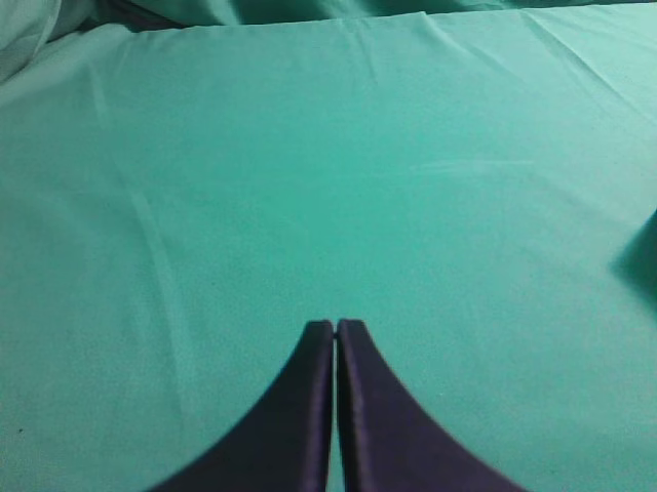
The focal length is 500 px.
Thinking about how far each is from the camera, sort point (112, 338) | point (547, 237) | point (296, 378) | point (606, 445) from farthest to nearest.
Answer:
1. point (547, 237)
2. point (112, 338)
3. point (606, 445)
4. point (296, 378)

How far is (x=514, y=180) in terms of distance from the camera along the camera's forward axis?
1.219 ft

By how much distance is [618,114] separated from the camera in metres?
0.437

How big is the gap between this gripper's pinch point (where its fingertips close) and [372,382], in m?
0.034

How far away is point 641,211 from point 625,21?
1.135ft

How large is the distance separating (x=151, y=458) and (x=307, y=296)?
115 mm

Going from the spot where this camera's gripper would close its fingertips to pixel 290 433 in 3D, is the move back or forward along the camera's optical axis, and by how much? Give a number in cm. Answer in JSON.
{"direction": "back", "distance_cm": 4.8}

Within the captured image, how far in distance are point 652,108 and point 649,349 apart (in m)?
0.271

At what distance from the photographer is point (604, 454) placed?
0.743ft

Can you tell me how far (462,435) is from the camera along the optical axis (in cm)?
23.5

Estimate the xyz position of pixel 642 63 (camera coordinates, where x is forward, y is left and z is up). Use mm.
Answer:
(505, -311, 165)

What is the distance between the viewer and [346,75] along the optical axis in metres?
0.491

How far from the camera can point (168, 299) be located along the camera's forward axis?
0.302m

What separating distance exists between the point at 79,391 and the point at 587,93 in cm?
46.3

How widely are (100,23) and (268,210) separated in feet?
1.279

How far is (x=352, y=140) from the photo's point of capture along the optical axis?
0.414 meters

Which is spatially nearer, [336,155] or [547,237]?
[547,237]

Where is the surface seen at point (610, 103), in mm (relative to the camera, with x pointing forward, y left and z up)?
(450, -249, 112)

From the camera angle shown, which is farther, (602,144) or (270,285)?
(602,144)

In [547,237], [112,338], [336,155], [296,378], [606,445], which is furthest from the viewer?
[336,155]

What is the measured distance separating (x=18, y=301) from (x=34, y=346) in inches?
1.50

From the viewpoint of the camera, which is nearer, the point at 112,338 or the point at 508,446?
the point at 508,446

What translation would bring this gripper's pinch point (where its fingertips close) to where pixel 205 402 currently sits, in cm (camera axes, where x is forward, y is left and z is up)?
(13.4, 6.4, -5.5)

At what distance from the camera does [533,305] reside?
0.950 feet

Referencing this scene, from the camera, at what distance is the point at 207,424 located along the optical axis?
24.6cm

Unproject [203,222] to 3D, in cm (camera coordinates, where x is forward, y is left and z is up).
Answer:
(35.0, 8.6, 0.4)

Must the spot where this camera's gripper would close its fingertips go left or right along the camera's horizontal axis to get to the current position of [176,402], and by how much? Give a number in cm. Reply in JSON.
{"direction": "left", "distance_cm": 7.9}
